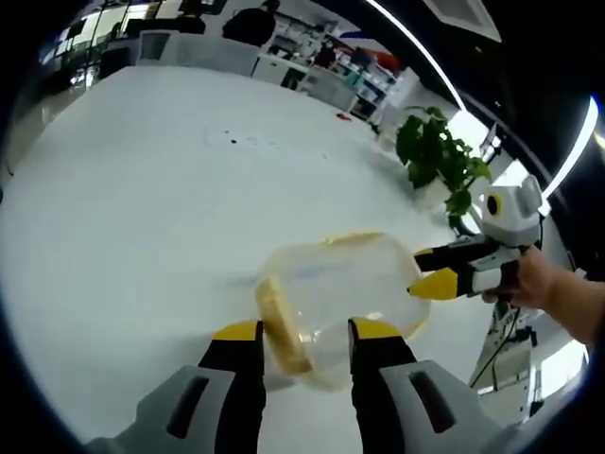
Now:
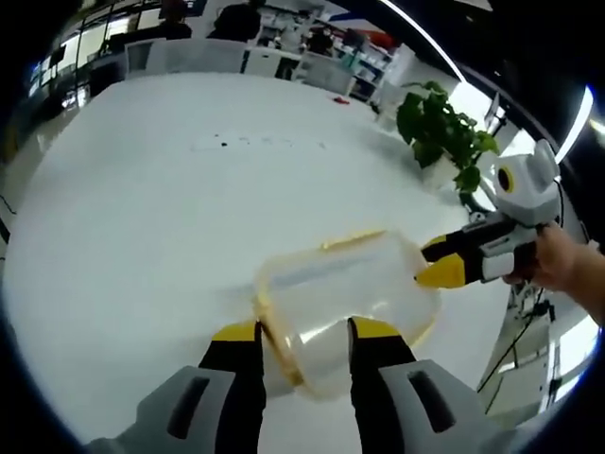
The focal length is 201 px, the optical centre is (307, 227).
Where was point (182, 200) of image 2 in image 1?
[186, 189]
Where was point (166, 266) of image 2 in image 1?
[164, 250]
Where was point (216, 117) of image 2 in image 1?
[225, 116]
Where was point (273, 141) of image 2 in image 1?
[278, 146]
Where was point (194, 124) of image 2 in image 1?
[203, 118]
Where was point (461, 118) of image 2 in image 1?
[458, 144]
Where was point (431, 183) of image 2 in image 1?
[422, 204]
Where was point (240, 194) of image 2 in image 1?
[244, 191]
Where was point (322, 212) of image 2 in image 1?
[320, 218]
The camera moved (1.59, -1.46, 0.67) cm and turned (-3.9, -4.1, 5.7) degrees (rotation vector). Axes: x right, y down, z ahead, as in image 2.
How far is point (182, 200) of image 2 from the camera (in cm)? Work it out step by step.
In image 1: (186, 189)
Lens distortion: too large to triangulate
Estimated depth: about 20.9 cm
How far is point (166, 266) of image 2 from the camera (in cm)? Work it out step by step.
In image 1: (164, 250)
Lens distortion: too large to triangulate
Estimated depth: about 16.1 cm
